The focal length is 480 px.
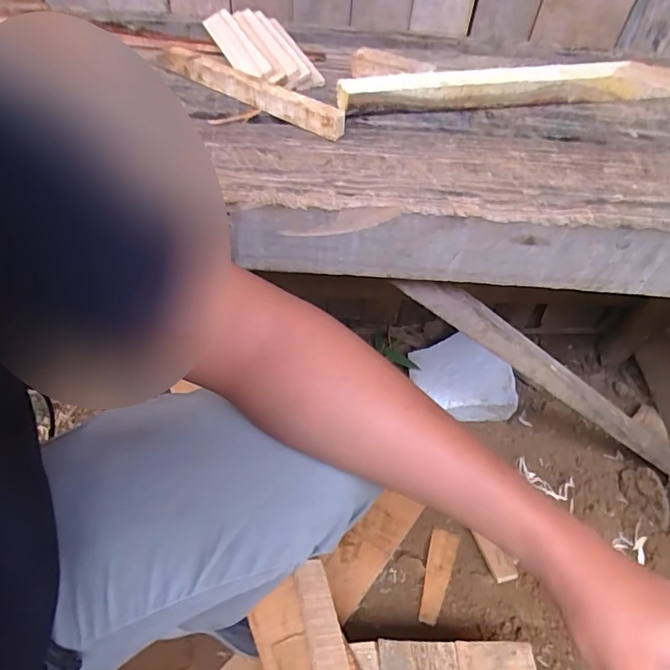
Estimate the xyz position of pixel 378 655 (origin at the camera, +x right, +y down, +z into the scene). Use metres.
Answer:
(0.050, 0.372, 0.558)

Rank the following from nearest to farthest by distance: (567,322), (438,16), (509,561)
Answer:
1. (438,16)
2. (509,561)
3. (567,322)

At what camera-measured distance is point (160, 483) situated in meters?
0.37

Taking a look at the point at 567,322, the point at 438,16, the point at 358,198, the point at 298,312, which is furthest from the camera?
the point at 567,322

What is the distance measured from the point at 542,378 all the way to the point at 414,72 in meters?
0.38

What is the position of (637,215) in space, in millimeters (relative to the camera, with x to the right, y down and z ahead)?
(239, -94, 379)

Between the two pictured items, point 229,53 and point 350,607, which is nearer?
point 229,53

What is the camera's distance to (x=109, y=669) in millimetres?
435

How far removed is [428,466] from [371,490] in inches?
3.61

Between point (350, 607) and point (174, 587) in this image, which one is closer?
point (174, 587)

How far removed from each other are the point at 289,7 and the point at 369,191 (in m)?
0.43

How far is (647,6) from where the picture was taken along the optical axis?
600 millimetres

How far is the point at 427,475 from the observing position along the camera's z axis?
0.31 m

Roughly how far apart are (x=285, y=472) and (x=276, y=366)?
8.7 cm

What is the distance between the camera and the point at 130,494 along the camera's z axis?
370 millimetres

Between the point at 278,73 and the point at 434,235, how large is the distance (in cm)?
22.8

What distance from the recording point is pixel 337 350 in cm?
32.1

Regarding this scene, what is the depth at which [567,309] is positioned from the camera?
97.6 cm

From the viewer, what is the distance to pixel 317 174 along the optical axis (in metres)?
0.39

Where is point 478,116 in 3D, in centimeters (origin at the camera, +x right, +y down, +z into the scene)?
(13.7, -20.8, 45.7)

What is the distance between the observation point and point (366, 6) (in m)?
0.65

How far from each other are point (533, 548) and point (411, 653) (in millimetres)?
369

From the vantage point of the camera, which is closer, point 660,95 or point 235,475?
point 235,475
